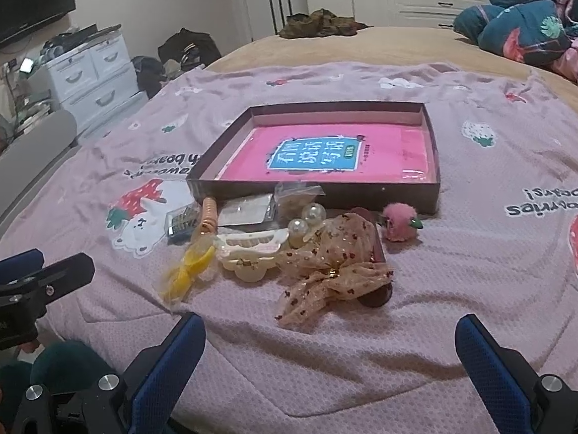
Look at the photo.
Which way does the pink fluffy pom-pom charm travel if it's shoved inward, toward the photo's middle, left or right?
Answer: left
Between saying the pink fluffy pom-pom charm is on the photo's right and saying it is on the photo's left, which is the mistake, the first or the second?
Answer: the second
